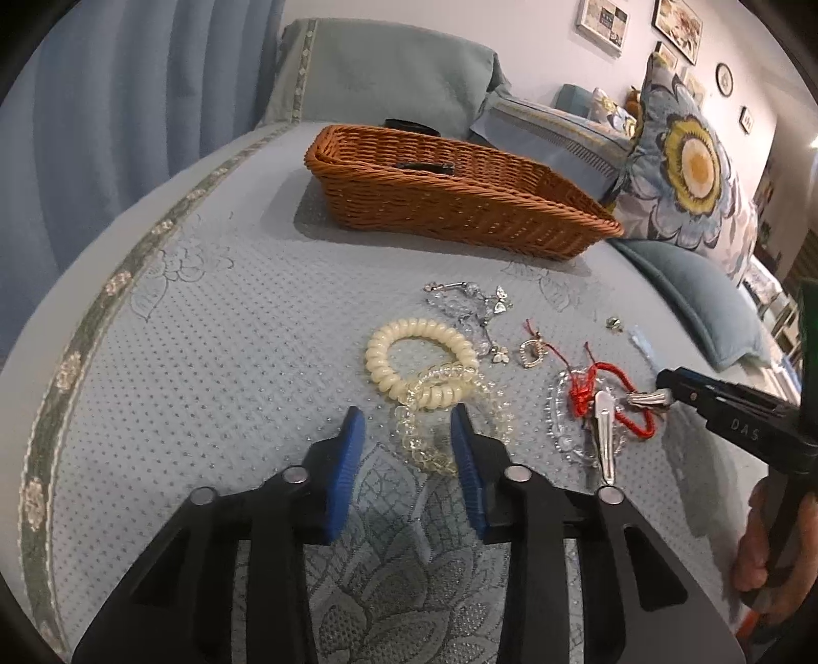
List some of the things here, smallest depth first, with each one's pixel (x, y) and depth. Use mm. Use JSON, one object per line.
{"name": "clear beaded bracelet", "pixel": [424, 453], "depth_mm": 122}
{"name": "cream spiral hair tie", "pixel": [449, 393], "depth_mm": 137}
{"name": "red cord bracelet", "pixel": [581, 393], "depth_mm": 150}
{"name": "silver hair clip", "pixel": [472, 322], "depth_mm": 186}
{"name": "brown wicker basket", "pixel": [493, 197], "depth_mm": 199}
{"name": "floral cushion", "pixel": [604, 111], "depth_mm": 846}
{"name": "blue cushion", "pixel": [575, 100], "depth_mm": 945}

